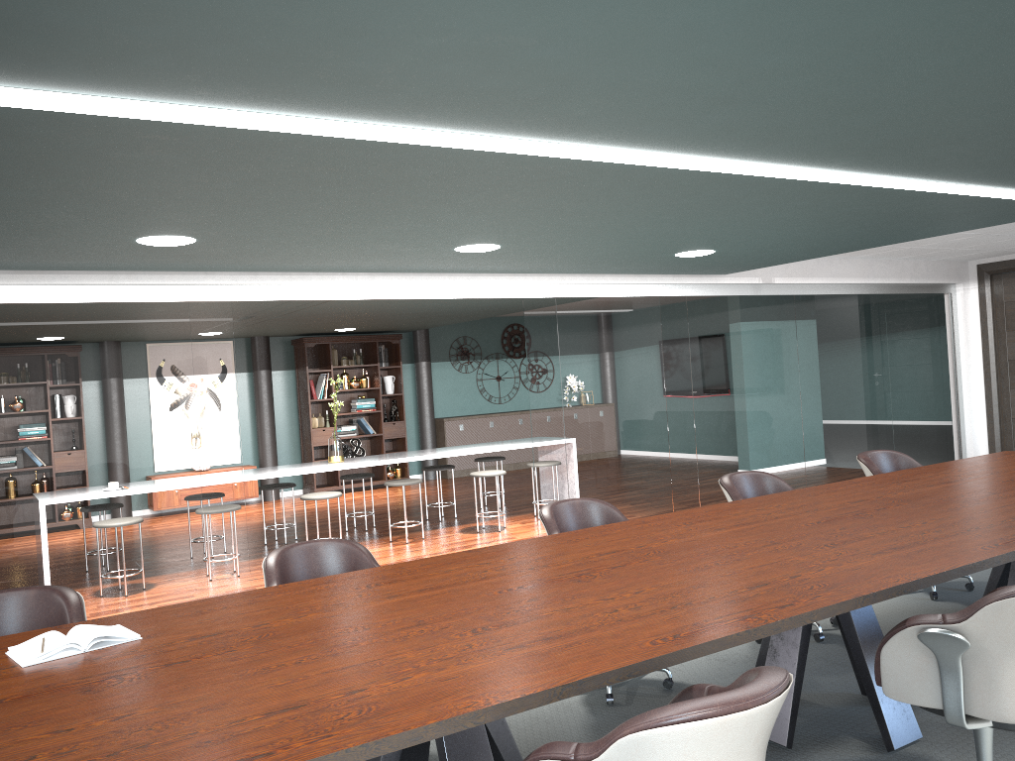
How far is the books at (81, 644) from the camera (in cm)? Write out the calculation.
Edges: (7, 656), (127, 627)
Real span ≈ 32.1 cm
Span in the image = sqrt((127 - 7)^2 + (656 - 627)^2) = 123 px
Focal length ≈ 880 px
Depth = focal length * real span / span in the image = 880 * 32.1 / 123 = 229.7 cm
